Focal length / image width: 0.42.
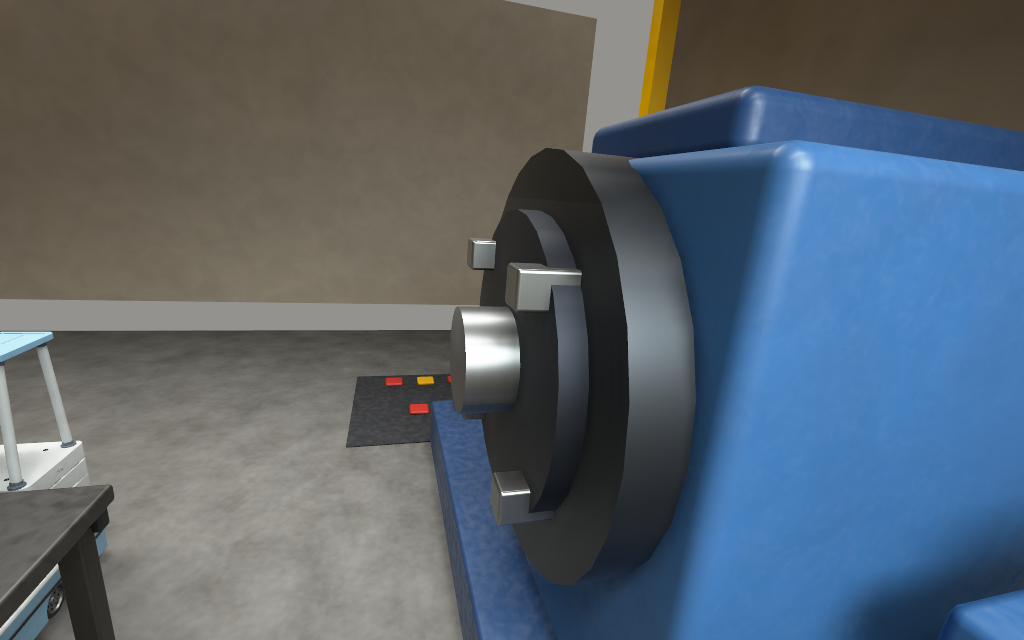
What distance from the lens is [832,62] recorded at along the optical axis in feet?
9.526

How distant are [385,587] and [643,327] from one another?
200.4 centimetres

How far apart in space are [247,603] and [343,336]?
12.724 ft

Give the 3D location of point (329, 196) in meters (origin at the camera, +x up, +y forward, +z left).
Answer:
(1.840, 6.701, 2.719)

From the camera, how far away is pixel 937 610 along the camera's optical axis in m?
1.100

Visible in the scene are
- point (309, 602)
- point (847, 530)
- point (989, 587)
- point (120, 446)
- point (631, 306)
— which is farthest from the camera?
point (120, 446)

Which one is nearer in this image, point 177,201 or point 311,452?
point 311,452

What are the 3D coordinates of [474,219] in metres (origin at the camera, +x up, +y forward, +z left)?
(1.640, 7.338, 0.612)

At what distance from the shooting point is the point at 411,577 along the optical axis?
7.235ft

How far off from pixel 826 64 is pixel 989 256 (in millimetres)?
2904

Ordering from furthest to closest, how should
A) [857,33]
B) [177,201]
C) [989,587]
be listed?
[177,201] → [857,33] → [989,587]

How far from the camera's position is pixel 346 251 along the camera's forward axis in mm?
6971

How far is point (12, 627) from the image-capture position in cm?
163.7

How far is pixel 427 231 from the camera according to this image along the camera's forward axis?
720.0 cm

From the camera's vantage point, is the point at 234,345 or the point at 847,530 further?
the point at 234,345

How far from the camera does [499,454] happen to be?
1459 millimetres

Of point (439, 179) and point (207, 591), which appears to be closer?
point (207, 591)

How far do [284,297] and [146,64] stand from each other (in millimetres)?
3357

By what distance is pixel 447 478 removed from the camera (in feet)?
7.984

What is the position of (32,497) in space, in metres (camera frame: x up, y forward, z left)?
(-0.530, 1.342, 1.431)

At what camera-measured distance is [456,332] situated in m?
1.364

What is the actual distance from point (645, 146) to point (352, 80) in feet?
20.801

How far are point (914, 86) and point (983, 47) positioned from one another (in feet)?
0.975
